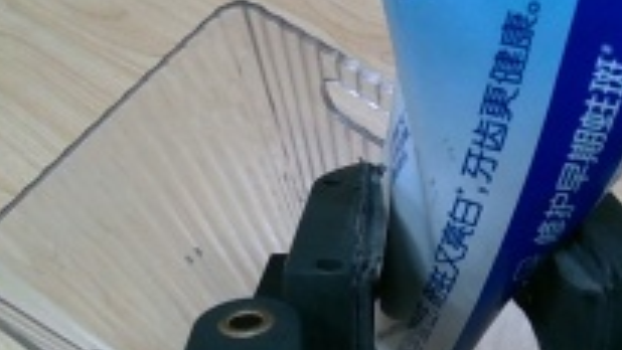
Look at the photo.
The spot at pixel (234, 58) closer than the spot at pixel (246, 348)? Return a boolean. False
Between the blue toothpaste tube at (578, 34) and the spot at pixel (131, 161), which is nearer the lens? The blue toothpaste tube at (578, 34).
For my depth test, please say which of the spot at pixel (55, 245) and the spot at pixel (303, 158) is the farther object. The spot at pixel (303, 158).
